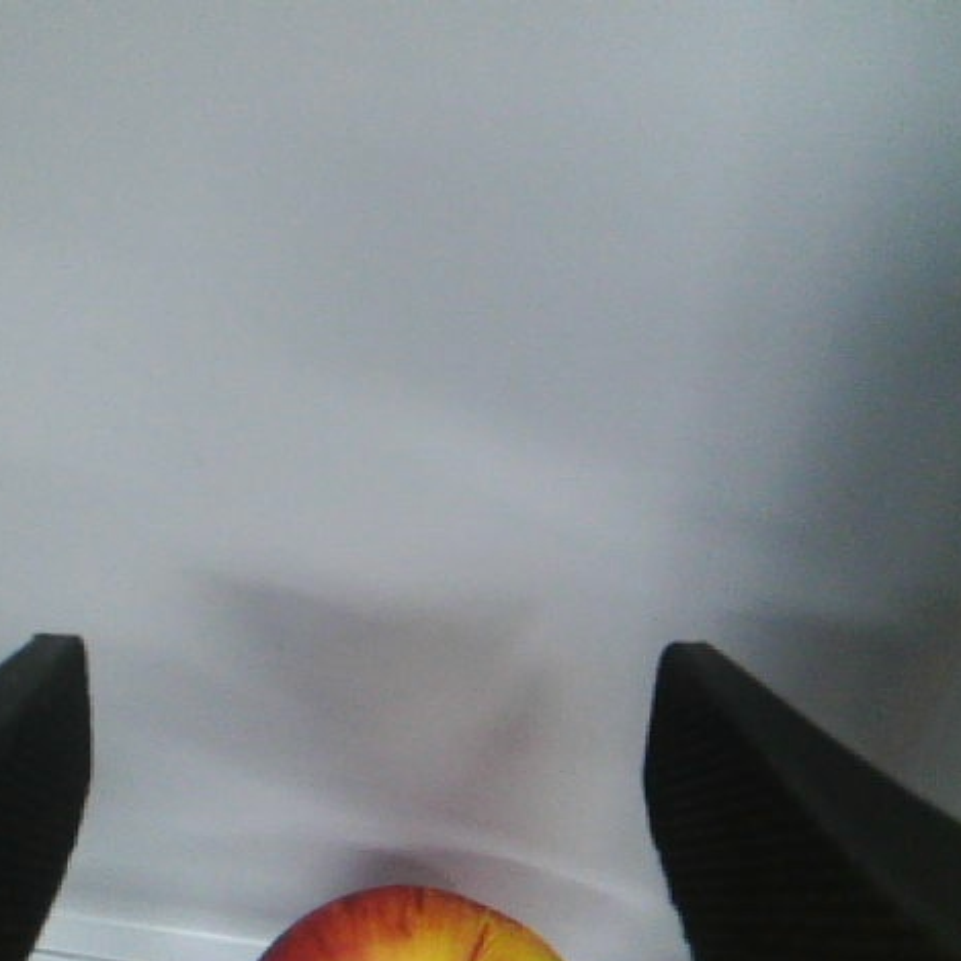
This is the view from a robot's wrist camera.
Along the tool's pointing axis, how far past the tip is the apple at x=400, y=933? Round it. The apple at x=400, y=933 lies ahead of the gripper tips, along the gripper axis, by 4 centimetres.
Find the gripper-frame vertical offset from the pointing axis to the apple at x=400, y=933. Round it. For the arm to point straight at the apple at x=400, y=933, its up/down shift in the end effector's frame is 8 centimetres down.
